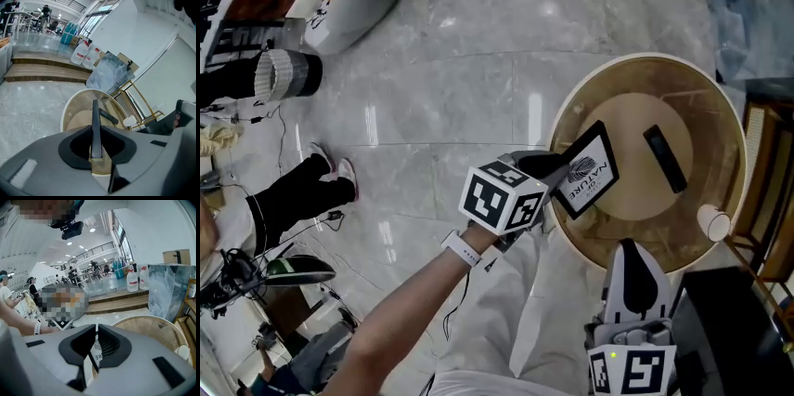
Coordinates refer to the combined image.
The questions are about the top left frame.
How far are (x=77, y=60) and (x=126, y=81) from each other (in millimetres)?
1112

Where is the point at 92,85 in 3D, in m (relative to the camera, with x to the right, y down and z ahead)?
(-0.099, -0.241, 1.093)

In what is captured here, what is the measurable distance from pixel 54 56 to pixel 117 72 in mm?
1254

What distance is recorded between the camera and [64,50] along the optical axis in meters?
1.121

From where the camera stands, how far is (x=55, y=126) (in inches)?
19.37

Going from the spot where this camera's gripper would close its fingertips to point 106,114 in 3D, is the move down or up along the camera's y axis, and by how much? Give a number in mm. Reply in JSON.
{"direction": "down", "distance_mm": 59}

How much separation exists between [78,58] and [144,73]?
1520mm

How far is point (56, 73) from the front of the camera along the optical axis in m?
0.789

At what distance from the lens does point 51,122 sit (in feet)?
1.598

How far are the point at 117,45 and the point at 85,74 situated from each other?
1.158 meters

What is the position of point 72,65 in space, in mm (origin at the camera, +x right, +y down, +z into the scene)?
(-547, -703, 1066)

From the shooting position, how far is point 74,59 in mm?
1085

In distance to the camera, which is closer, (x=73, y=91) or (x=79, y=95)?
(x=79, y=95)

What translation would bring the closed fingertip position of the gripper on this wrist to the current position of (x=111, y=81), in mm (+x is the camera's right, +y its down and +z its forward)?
(195, -293, 720)

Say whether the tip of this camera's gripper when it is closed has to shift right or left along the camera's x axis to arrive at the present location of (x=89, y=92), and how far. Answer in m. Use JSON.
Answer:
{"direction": "left", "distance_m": 0.073}

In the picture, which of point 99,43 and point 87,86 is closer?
point 87,86

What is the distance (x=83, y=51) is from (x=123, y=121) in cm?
139.8

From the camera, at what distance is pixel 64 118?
221 mm

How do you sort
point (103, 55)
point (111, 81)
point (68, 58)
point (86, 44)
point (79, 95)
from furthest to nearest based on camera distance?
point (103, 55)
point (68, 58)
point (86, 44)
point (111, 81)
point (79, 95)

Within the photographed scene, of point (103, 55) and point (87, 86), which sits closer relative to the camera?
point (87, 86)

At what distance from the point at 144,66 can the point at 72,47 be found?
2432mm

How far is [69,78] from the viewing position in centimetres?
94.6

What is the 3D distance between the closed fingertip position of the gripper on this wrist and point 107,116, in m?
0.275

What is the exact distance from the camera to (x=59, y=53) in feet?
3.075

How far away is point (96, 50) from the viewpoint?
1144mm

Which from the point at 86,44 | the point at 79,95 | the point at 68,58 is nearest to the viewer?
the point at 79,95
